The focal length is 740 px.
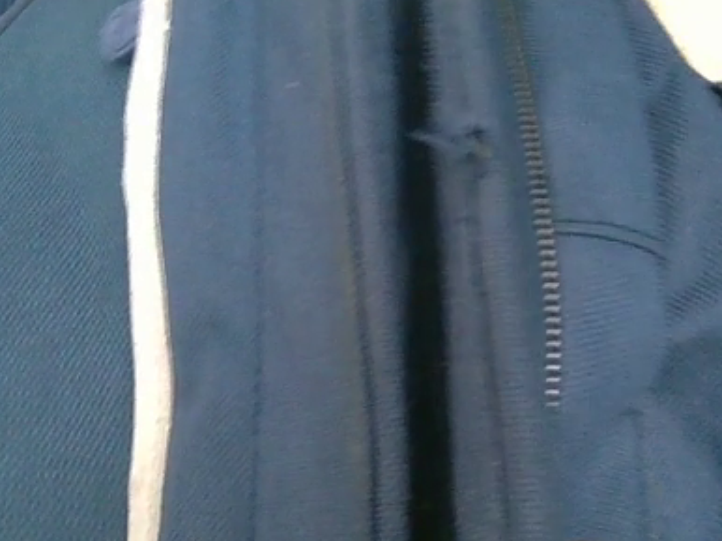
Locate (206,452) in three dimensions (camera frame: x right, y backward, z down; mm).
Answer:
(-25, -117, 29)

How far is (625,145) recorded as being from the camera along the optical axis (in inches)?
5.15

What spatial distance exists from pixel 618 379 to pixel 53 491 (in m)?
0.102

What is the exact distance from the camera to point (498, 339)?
88 mm

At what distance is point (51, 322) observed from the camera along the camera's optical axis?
147 mm

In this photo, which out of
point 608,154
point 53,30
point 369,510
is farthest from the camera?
point 53,30

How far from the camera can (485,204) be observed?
0.095 m

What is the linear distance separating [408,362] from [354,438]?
0.012m

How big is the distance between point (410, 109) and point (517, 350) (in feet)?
0.134

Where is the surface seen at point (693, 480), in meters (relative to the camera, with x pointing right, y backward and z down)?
(0.057, -0.121, 0.036)

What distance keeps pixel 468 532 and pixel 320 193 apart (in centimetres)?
5.0

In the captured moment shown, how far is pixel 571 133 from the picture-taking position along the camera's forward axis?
0.405 feet

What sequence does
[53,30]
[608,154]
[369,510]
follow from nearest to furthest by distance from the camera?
[369,510]
[608,154]
[53,30]

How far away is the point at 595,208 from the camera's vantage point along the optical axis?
0.119 meters

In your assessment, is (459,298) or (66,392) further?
(66,392)

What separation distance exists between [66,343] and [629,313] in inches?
4.11

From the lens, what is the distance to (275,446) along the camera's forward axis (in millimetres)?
97

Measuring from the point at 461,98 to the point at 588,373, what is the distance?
44 millimetres

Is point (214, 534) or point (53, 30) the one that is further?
point (53, 30)

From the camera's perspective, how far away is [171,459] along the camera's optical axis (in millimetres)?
122

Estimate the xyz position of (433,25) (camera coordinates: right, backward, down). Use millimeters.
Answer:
(11, -109, -36)

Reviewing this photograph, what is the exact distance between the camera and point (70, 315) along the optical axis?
0.146m
